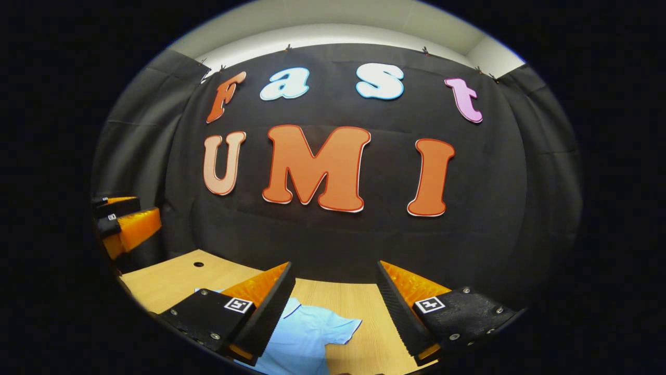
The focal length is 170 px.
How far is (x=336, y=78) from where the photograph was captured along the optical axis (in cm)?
50.2

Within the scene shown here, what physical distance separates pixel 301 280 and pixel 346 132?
2.162ft

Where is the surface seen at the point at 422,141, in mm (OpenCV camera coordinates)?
(310, -202, 501)

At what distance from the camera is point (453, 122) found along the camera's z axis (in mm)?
483

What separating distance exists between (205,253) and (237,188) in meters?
0.471

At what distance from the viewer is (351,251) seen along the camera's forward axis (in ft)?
1.834

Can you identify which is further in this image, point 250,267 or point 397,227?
point 250,267

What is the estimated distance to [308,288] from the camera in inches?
20.70

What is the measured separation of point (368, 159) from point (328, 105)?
260 millimetres

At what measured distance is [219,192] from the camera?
0.575 meters

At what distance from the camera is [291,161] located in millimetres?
538

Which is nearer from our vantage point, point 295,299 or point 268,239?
point 295,299

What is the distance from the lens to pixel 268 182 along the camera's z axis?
21.81 inches

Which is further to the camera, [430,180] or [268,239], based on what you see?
[268,239]

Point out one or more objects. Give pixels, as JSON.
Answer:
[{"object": "shirt", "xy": [307, 338]}, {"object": "tabletop", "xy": [198, 264]}]

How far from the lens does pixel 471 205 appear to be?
500 mm

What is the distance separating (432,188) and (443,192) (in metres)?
0.055

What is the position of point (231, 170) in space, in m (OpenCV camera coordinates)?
(-0.404, -0.097, 0.562)
